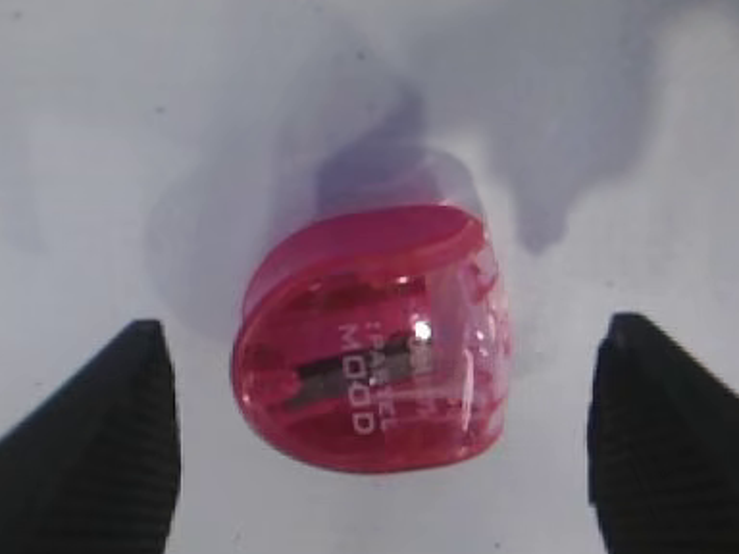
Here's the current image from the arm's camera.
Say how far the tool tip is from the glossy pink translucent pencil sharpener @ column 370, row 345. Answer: Looks like 0.013 meters.
